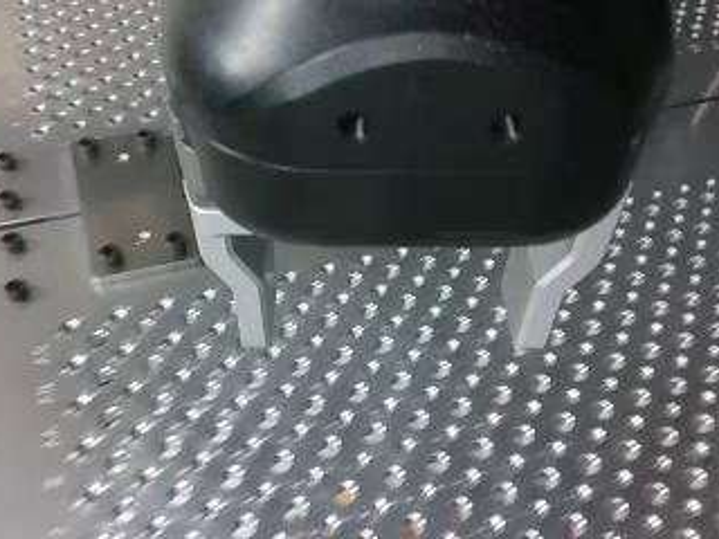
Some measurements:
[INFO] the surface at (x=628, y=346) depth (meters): 0.325
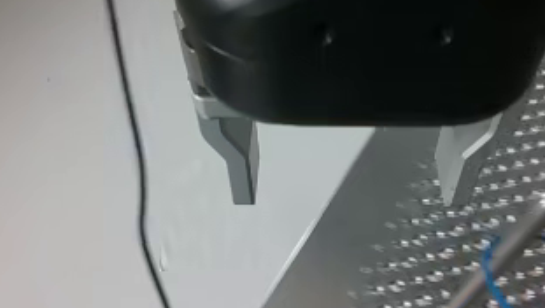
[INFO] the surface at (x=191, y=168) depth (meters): 0.420
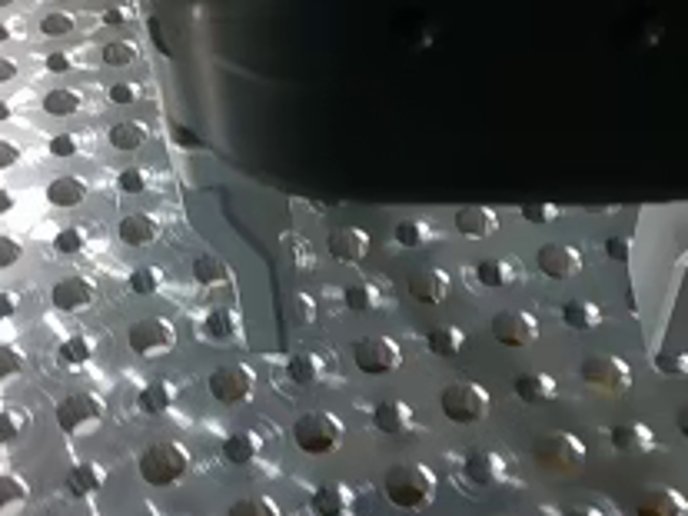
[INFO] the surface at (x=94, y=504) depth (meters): 0.182
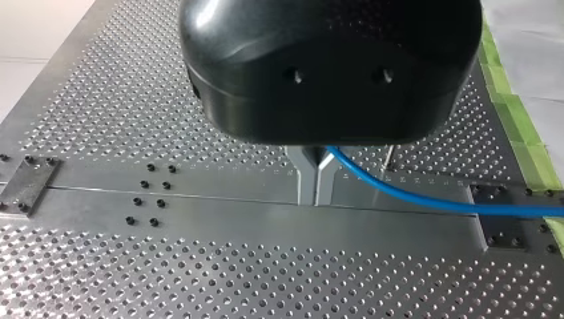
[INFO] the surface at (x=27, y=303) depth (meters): 0.444
